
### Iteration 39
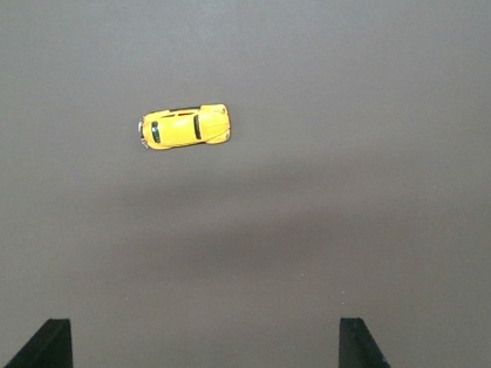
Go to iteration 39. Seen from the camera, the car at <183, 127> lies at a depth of 531 mm.

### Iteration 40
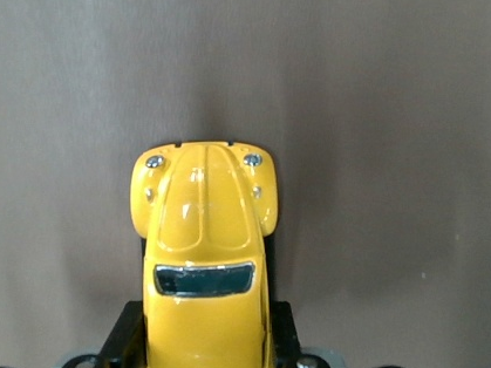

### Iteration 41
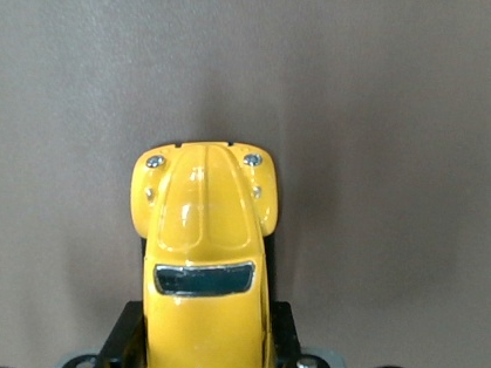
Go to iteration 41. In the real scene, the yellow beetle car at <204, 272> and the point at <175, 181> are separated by 28 mm, point to point.
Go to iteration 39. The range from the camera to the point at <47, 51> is 531 mm.
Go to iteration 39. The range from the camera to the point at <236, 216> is 590 mm.
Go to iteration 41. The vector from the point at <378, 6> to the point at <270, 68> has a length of 41 mm.
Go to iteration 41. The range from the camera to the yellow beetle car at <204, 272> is 133 mm.
